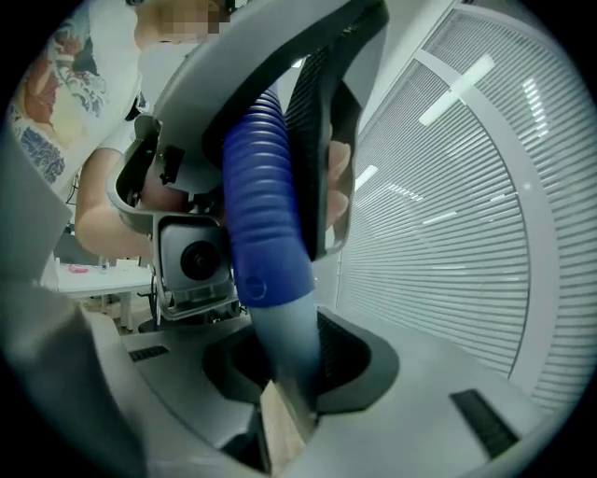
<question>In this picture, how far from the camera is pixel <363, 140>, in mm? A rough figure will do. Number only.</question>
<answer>1176</answer>
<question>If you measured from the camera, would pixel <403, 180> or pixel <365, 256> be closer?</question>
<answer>pixel <403, 180></answer>
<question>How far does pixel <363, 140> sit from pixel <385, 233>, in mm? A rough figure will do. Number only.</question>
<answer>1017</answer>
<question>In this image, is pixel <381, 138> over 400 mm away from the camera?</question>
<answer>Yes</answer>
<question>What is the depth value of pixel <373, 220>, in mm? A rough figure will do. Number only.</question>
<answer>983</answer>
